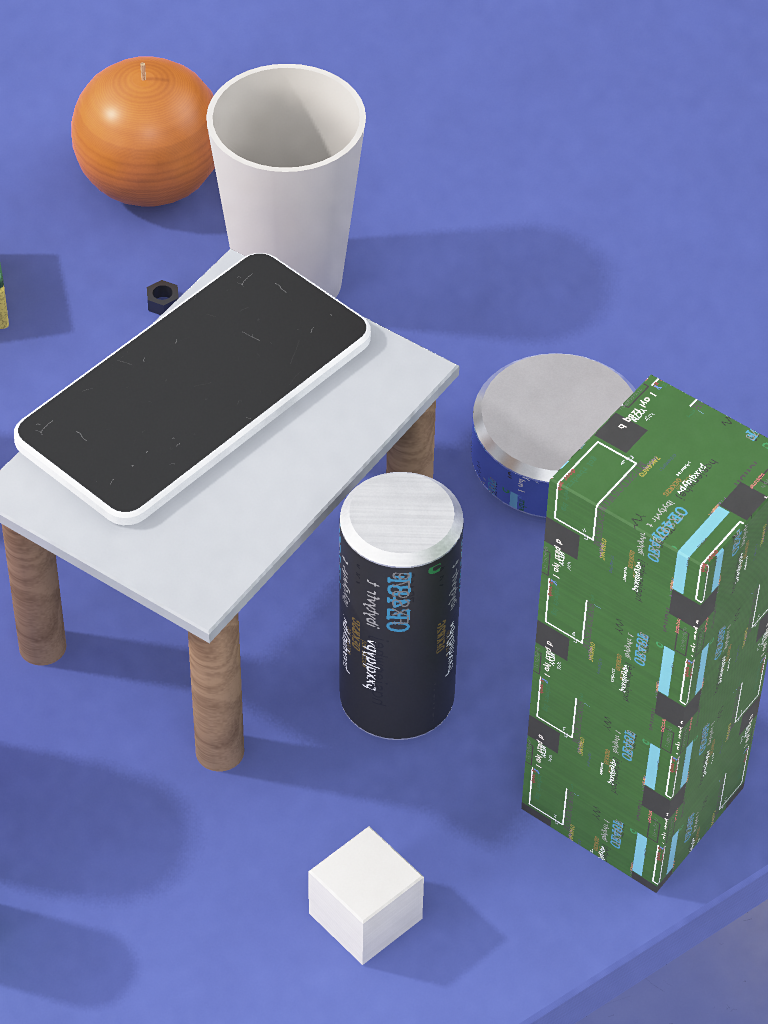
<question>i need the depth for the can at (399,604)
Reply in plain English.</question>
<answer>Relative to the camera, the can at (399,604) sits at a depth of 1.24 metres.</answer>
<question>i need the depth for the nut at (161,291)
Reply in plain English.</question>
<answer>Relative to the camera, the nut at (161,291) sits at a depth of 1.50 metres.</answer>
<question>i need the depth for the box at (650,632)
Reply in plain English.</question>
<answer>Relative to the camera, the box at (650,632) sits at a depth of 1.15 metres.</answer>
